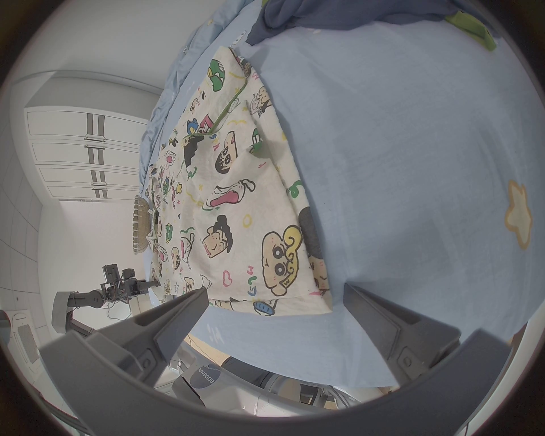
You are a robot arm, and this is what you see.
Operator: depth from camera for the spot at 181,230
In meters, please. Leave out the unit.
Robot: 0.207
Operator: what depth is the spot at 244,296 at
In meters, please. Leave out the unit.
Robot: 0.128
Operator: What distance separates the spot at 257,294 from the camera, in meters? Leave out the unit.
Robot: 0.119
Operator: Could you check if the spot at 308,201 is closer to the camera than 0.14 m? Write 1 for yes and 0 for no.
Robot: 1
